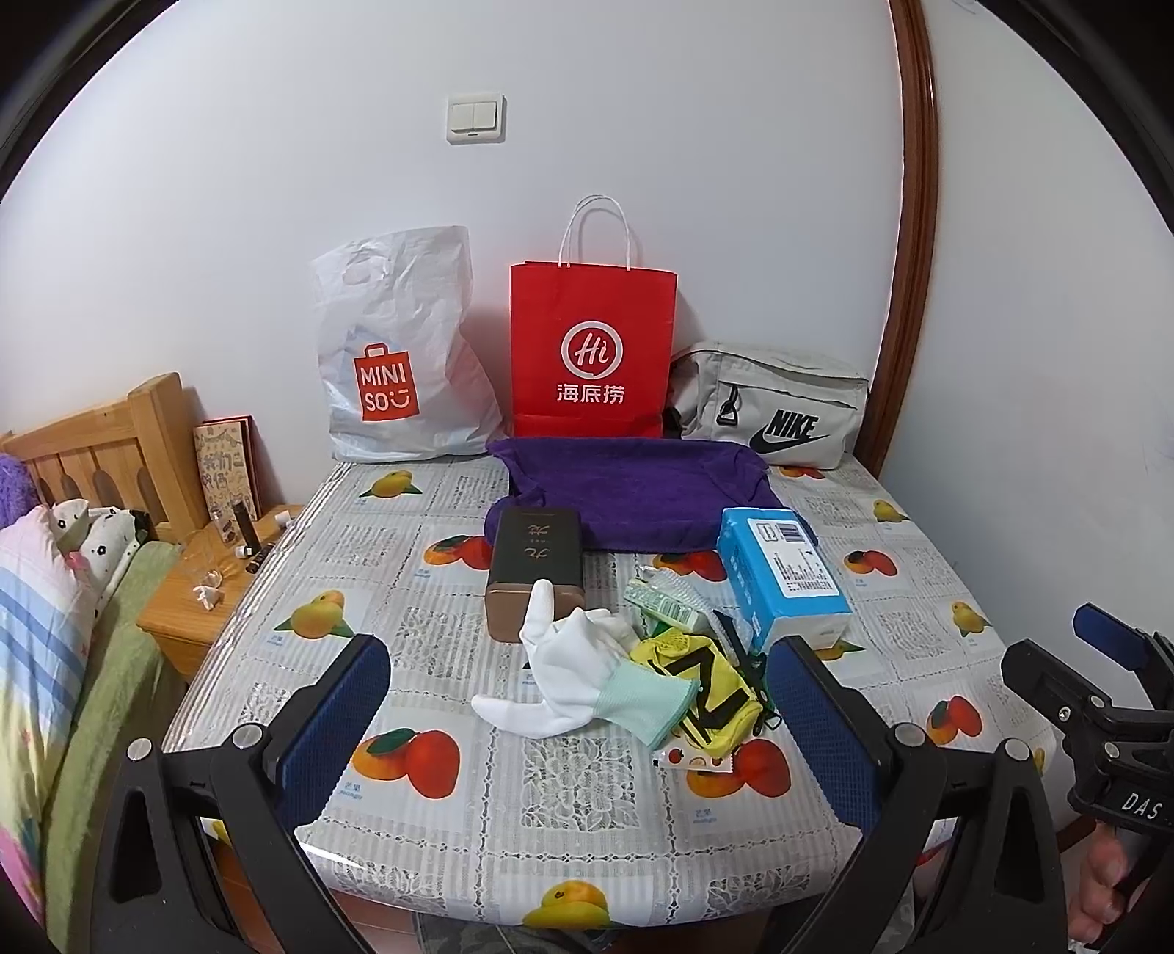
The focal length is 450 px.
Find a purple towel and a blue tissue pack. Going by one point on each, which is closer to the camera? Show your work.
Purple towel: at (642, 494), depth: about 58.5 cm
Blue tissue pack: at (784, 588), depth: about 37.1 cm
Comparison: 37.1 < 58.5
Closer to the camera: blue tissue pack
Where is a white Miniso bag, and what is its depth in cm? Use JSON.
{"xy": [409, 392], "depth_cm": 54.1}
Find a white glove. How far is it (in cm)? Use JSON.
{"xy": [585, 674], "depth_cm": 28.5}
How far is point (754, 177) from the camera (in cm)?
56.2
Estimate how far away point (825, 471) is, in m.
0.699
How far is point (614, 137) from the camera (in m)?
0.526
